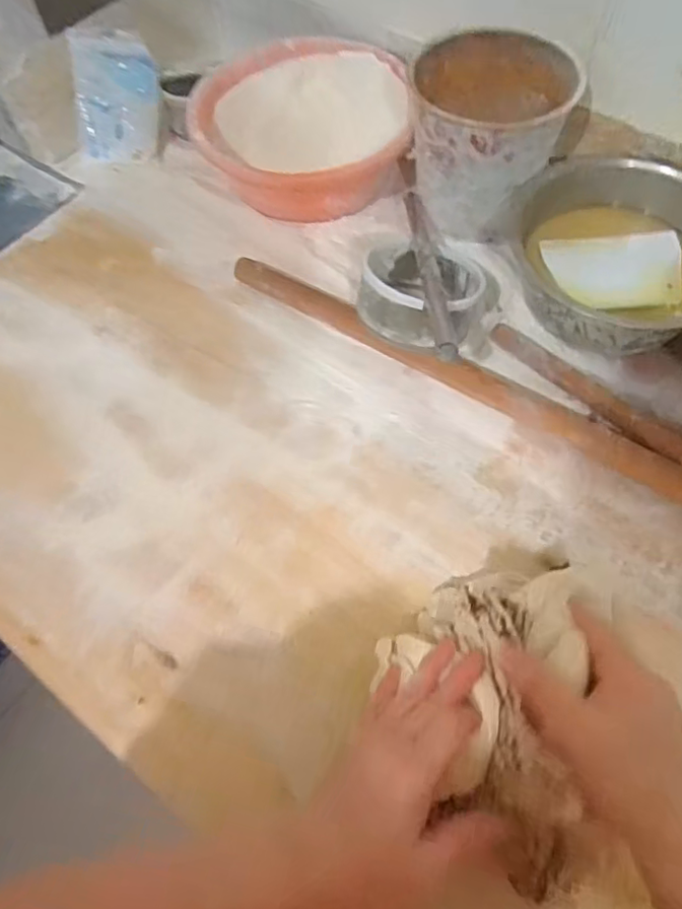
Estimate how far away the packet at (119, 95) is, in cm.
79.5
